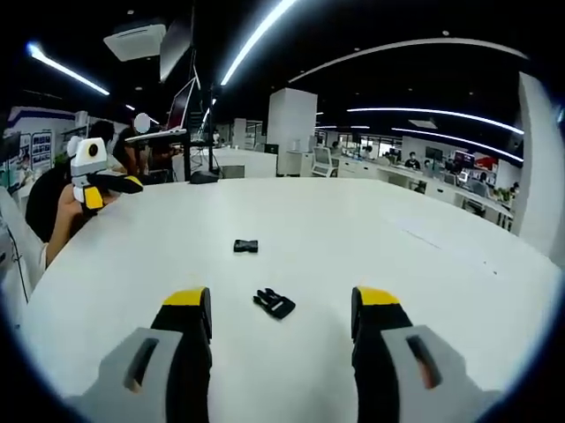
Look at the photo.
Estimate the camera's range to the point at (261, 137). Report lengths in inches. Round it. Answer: 212 inches
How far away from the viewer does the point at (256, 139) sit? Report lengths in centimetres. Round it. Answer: 541 centimetres
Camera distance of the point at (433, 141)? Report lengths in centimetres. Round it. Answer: 368 centimetres
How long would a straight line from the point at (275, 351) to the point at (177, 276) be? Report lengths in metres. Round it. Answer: 0.12 metres
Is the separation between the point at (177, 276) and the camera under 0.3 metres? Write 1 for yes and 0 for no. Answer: 1
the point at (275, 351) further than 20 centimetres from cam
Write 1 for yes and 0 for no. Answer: 0
